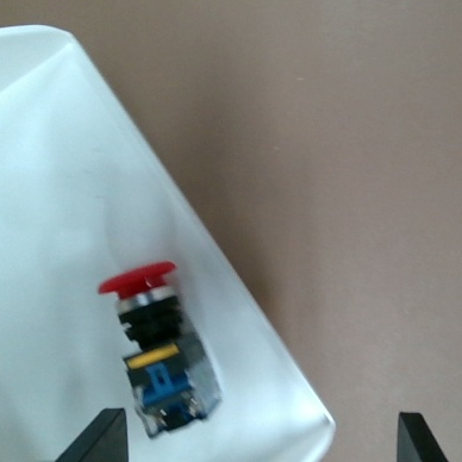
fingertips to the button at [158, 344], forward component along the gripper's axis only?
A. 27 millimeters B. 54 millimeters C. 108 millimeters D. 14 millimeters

B. 54 millimeters

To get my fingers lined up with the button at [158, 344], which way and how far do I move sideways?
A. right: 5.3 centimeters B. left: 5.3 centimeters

B. left: 5.3 centimeters

